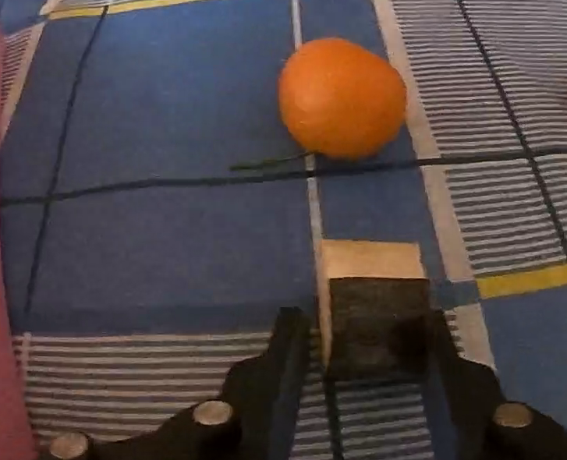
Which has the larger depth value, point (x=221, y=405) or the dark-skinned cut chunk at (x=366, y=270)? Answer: dark-skinned cut chunk at (x=366, y=270)
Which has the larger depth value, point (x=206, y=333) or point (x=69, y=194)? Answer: point (x=69, y=194)
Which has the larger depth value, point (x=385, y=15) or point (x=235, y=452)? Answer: point (x=385, y=15)
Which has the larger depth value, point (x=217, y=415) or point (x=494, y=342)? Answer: point (x=494, y=342)
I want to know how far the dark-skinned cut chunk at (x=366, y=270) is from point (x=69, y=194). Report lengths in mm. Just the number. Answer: 111
